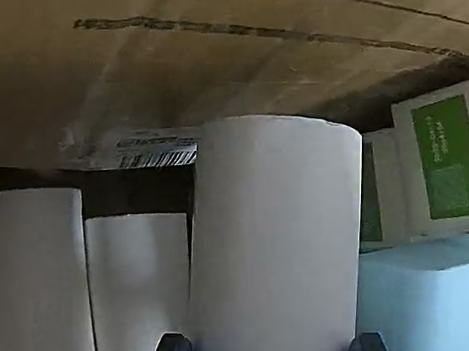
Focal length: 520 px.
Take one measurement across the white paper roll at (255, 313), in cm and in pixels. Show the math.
Real size ~ 3.9 cm
Opposite edges: (189, 310), (356, 319)
Size in pixels = sqrt((356 - 189)**2 + (319 - 310)**2) = 167 px
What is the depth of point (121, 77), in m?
0.116
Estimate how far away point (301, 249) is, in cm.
11.1
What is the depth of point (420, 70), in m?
0.154
